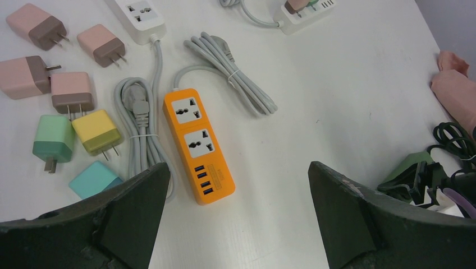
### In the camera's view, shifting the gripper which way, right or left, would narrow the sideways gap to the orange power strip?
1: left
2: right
1

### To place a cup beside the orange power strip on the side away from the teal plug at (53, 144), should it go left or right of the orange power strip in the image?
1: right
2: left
1

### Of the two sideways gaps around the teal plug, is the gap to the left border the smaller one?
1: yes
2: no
1

